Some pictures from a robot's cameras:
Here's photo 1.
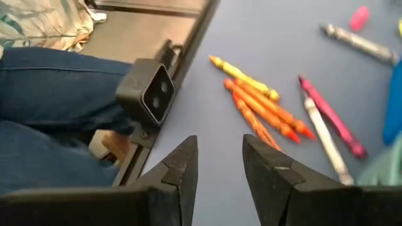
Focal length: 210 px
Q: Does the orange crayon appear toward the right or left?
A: right
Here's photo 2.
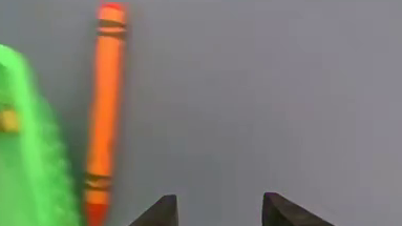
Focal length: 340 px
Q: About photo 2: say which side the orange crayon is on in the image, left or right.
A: left
